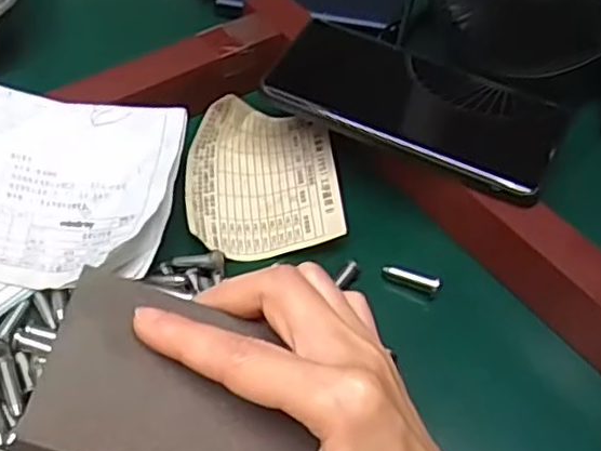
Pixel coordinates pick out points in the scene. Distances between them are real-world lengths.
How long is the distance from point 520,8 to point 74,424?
0.343 m

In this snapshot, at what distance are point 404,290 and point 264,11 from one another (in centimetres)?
20.1

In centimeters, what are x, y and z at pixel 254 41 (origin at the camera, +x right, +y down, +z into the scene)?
(-2.9, -11.0, 43.7)

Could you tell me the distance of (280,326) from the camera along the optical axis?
240 millimetres

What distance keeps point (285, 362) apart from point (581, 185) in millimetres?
340

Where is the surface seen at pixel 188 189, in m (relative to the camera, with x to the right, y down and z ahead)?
(-0.064, -0.019, 0.396)

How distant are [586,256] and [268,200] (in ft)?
0.553

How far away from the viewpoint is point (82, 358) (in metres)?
0.219

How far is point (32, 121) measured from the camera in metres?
0.375

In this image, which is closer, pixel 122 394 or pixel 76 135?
pixel 122 394

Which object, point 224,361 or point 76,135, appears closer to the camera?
point 224,361

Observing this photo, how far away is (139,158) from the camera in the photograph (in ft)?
1.220

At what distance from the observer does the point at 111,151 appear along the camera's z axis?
374 millimetres

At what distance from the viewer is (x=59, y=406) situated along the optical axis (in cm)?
20.6

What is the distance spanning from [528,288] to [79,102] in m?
0.261

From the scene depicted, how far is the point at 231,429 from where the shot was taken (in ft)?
0.738

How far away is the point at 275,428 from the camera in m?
0.229

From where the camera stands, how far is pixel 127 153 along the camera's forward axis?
373 mm

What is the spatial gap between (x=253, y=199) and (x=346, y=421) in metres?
0.218

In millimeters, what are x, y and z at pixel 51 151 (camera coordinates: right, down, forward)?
(-135, -39, 372)
